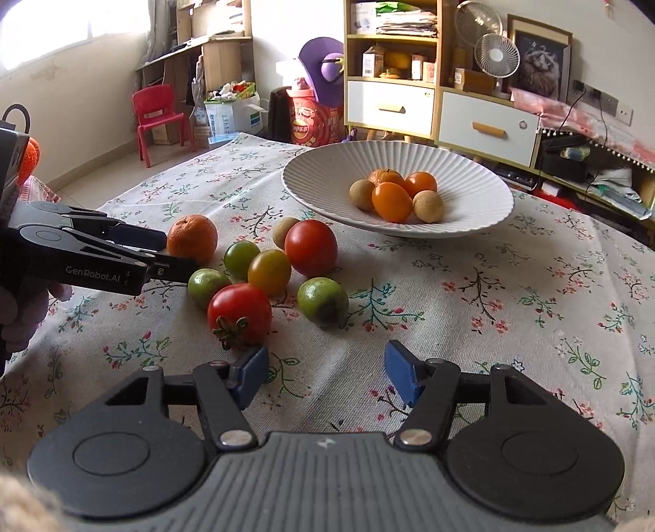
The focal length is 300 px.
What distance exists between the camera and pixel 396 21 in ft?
2.502

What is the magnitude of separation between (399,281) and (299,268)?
0.067m

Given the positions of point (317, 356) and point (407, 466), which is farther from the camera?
point (317, 356)

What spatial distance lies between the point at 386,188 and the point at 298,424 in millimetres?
184

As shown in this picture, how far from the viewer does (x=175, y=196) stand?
12.91 inches

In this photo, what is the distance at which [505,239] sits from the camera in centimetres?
24.2

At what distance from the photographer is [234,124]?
4.580 ft

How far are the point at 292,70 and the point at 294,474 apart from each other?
1754 mm

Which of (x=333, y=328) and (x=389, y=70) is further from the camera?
(x=389, y=70)

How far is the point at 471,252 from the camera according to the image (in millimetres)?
224

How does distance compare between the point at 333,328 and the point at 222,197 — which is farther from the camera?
the point at 222,197

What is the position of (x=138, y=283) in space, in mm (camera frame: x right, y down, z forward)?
(-104, 3, 149)

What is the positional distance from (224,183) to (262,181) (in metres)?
0.051

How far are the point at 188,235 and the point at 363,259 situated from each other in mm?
131

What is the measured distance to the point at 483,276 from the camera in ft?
0.655

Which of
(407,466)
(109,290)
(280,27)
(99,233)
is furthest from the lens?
(280,27)

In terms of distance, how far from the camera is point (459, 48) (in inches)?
32.67

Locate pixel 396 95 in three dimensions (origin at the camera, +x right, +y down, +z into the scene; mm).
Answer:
(263, -679, 962)

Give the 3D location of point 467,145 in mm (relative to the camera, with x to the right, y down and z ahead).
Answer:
(509, -475, 929)

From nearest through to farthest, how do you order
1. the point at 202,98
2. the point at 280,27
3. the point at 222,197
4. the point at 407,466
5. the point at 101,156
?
the point at 407,466 → the point at 222,197 → the point at 280,27 → the point at 202,98 → the point at 101,156

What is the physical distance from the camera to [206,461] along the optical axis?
0.046 m

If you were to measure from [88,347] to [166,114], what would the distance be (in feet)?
6.697

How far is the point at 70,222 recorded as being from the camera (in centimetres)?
15.5
